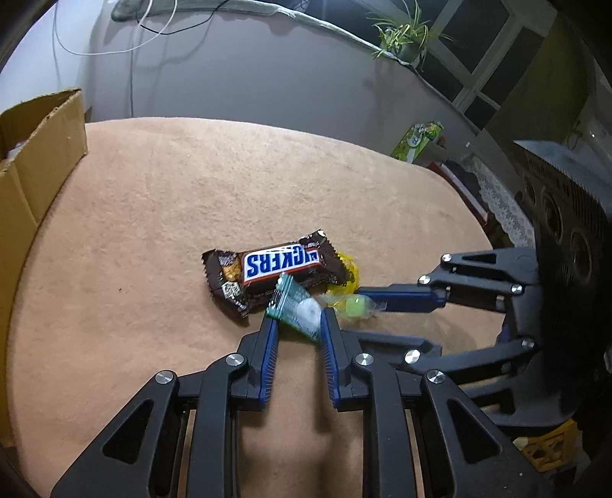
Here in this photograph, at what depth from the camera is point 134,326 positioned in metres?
0.092

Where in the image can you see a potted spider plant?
(405, 36)

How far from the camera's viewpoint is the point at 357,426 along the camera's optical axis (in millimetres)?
103

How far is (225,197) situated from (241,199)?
0.012 m

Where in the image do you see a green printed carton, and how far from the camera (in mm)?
(419, 138), 760 mm

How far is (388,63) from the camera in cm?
52.6

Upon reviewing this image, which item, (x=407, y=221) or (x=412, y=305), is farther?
(x=407, y=221)

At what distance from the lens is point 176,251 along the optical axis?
0.125 metres

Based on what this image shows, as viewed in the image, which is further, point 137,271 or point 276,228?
point 276,228

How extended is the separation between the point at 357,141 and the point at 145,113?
727 millimetres

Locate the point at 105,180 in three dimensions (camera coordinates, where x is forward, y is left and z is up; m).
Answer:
(0.127, 0.151, 0.057)

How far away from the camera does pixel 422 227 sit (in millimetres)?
258

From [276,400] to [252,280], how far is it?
0.204ft

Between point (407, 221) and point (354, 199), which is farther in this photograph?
point (407, 221)

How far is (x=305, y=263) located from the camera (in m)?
0.132

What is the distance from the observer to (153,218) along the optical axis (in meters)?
0.130

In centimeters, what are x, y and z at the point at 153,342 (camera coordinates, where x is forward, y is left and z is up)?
(9.2, 7.2, -4.3)

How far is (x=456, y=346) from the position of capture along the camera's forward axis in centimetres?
16.7

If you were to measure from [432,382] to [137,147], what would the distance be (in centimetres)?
25.5
